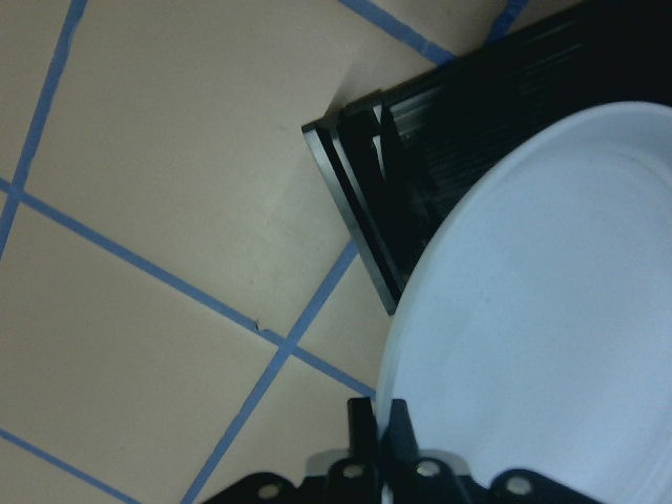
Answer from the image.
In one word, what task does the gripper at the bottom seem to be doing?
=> Grasping
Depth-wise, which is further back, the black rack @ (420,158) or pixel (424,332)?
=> the black rack @ (420,158)
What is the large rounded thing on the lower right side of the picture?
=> A white plate or dish
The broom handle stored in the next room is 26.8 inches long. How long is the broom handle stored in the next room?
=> The broom handle is 26.8 inches long.
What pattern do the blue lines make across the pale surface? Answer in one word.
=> Grid
